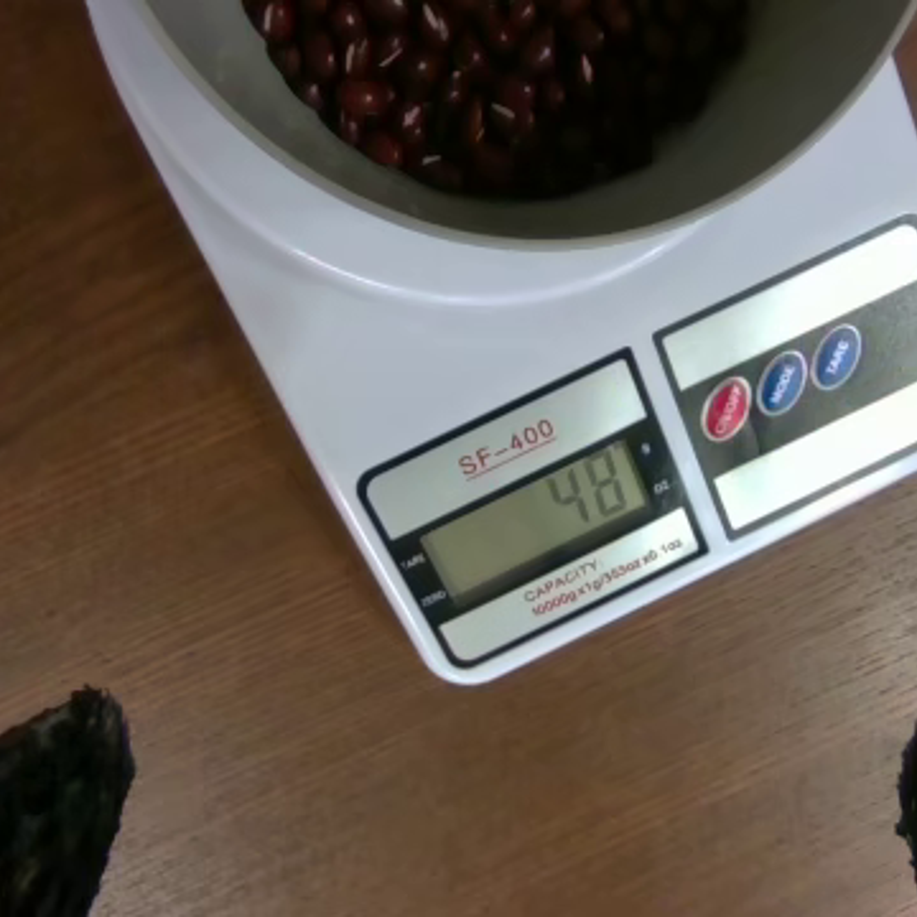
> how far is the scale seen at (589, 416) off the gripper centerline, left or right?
The side offset from the fingertips to the scale works out to 14 millimeters to the right.
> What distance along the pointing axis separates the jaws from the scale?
Along the gripper's pointing direction, the scale lies ahead of the fingertips by 103 millimeters.
